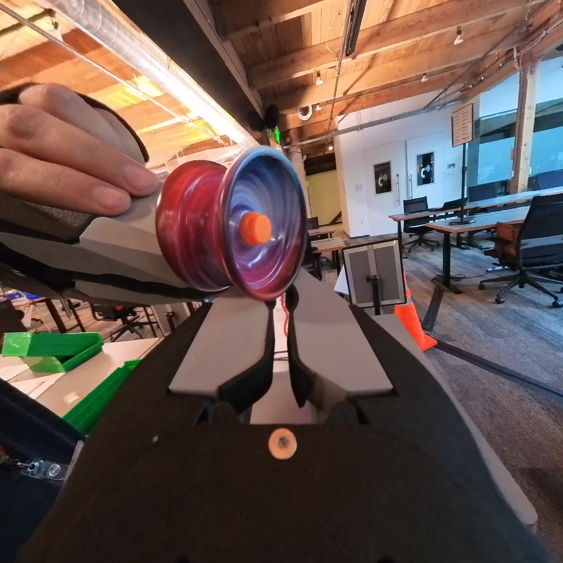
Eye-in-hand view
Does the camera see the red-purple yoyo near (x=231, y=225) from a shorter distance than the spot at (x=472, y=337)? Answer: Yes
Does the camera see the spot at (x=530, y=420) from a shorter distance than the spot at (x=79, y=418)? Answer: No
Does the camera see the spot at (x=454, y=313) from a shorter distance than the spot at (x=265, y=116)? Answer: Yes
